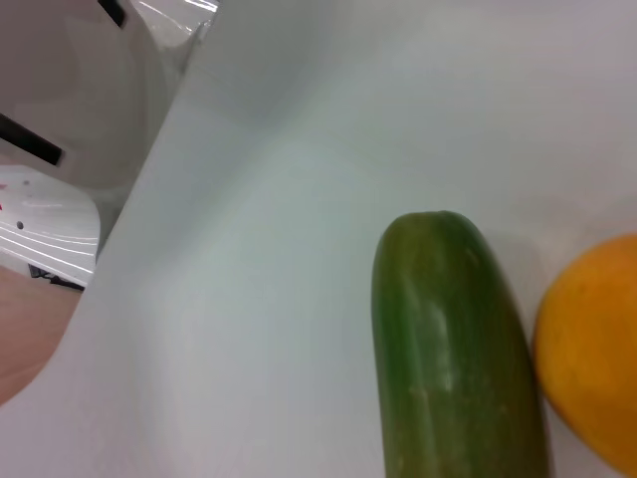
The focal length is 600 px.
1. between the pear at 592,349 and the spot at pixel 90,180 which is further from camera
the spot at pixel 90,180
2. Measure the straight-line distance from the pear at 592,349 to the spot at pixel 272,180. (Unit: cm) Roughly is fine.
12 cm
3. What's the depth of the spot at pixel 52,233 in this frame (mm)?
760 mm
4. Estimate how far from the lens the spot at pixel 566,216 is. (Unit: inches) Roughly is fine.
8 in
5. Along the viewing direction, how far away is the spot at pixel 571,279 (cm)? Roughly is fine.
18 cm
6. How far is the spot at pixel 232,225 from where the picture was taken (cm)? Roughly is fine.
23 cm
